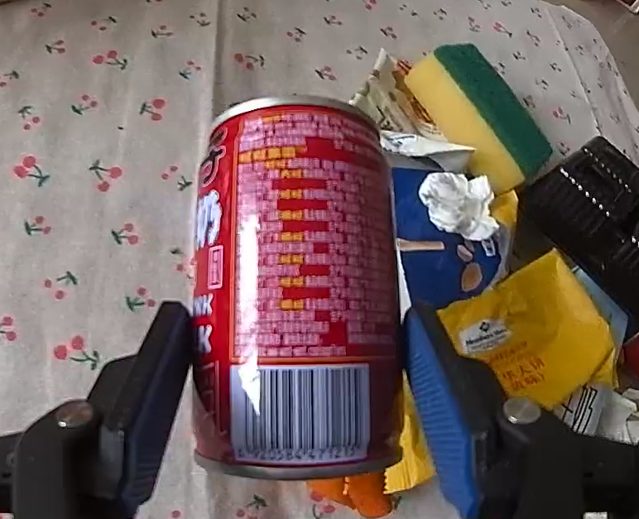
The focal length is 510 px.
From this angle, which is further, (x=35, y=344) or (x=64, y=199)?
(x=64, y=199)

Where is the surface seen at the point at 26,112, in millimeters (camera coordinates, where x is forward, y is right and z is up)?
(209, -142, 67)

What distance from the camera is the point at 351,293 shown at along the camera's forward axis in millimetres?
107

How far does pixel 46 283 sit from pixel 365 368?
0.147 meters

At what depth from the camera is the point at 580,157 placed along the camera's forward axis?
254 millimetres

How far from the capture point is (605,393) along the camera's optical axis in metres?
0.218

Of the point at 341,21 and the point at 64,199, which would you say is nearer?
the point at 64,199

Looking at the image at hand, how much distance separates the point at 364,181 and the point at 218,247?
36 millimetres

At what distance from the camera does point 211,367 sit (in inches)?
4.16

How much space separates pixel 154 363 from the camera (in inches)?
3.70

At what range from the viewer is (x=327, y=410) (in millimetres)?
100

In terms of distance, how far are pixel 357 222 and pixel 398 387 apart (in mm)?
39

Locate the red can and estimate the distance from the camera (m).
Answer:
(295, 279), 0.104 m

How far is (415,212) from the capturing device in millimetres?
244

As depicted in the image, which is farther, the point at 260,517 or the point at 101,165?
the point at 101,165

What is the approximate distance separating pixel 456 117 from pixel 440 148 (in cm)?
2.4

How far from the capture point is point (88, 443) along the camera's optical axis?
0.240 ft

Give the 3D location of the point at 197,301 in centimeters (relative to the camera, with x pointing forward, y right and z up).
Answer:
(11.4, -2.8, -1.0)
